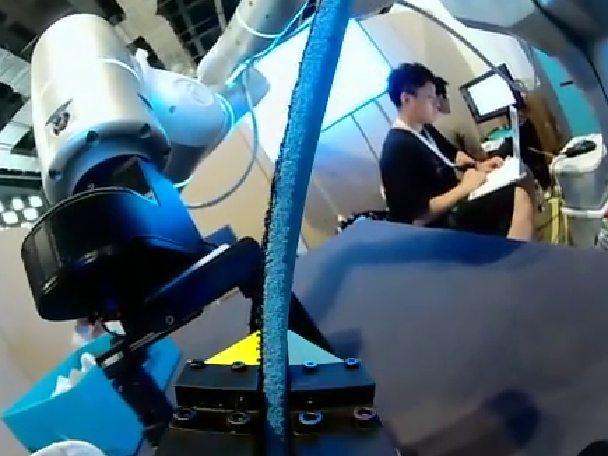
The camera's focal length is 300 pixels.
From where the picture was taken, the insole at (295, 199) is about 7.1 cm away.
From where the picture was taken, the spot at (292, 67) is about 166.2 cm away.
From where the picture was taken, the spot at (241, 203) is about 226.4 cm away.
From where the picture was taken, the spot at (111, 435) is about 28.2 cm away.
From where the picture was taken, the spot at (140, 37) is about 347.7 cm away.
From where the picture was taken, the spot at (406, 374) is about 26.8 cm away.
